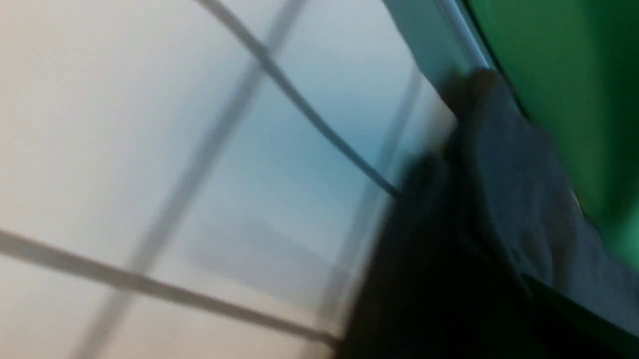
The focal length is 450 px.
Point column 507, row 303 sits 9.8 cm from the camera.
